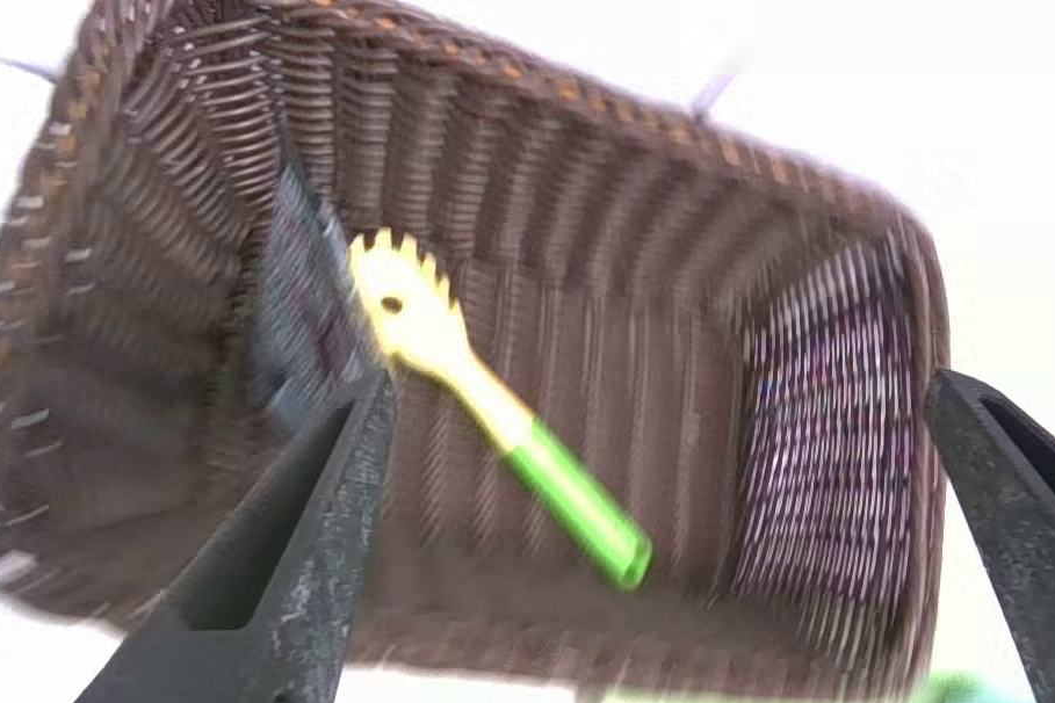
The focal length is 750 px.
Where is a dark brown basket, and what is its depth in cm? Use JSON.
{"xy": [701, 291], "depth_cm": 35.8}
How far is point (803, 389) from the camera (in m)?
0.33
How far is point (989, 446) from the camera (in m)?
0.10
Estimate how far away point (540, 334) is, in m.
0.34
